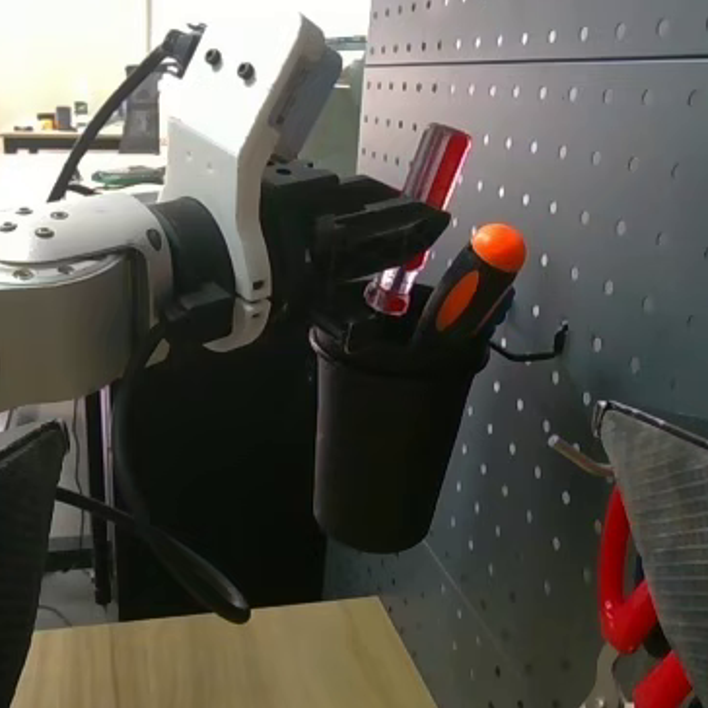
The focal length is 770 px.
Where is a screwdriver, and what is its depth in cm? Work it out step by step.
Position in the image: (479, 277)
Opposite edges: (436, 346), (511, 228)
Span in the image = √((511 - 436)² + (346 - 228)²) = 140 px
True span ≈ 5.7 cm
Depth = focal length × true span / span in the image = 770 × 5.7 / 140 = 31.4 cm
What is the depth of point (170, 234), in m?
0.26
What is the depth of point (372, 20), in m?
0.59
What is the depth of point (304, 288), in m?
0.28
